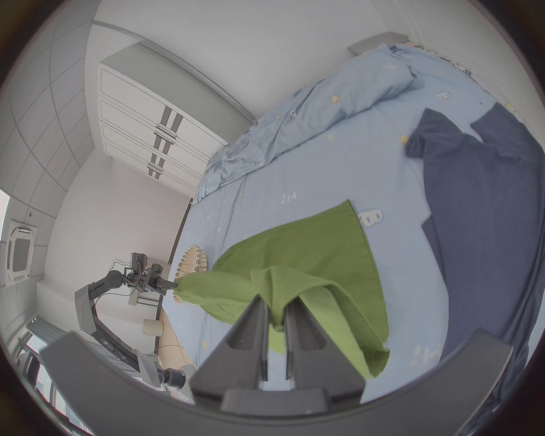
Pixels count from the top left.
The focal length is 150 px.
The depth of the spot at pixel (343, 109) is 36.9cm.
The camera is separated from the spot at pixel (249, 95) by 121.4cm.
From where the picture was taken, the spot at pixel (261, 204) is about 51.3cm away.
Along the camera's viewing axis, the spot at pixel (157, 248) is 262.6cm out.
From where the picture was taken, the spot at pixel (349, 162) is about 32.9cm away.
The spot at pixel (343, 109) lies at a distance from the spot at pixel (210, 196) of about 93.5cm.
